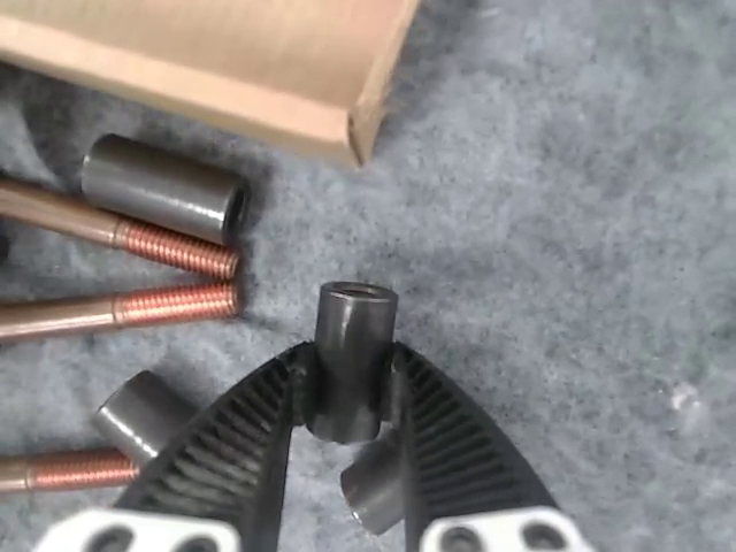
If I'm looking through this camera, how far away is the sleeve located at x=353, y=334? It's roughly 11.5 cm from the lens.
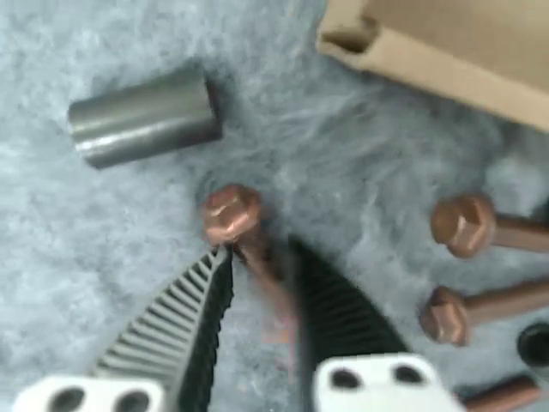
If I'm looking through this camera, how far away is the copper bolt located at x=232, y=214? It's roughly 10.5 cm from the lens.
